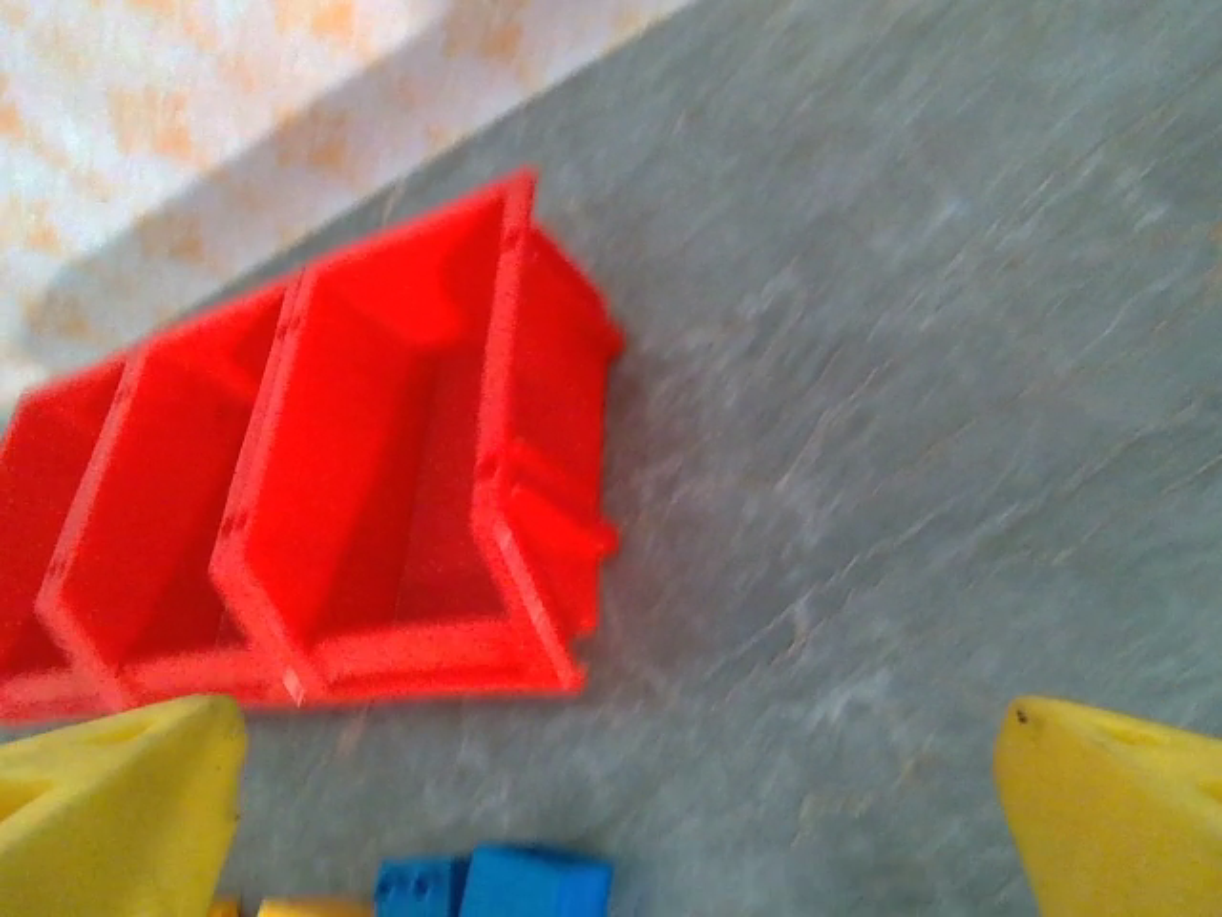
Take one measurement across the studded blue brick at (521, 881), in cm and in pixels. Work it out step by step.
Physical size ≈ 4.3 cm
Endpoints: (468, 881), (610, 881)
Size in the image = 610 - 468 = 142 px
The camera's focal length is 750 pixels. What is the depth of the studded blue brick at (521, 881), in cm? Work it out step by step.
Distance = focal length · physical size / size in the image = 750 · 4.3 / 142 = 22.7 cm
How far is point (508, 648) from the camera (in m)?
0.239
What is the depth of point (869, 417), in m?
0.255
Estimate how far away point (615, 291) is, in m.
0.341
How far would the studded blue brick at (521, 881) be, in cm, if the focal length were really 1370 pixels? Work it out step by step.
Distance = focal length · physical size / size in the image = 1370 · 4.3 / 142 = 41.5 cm
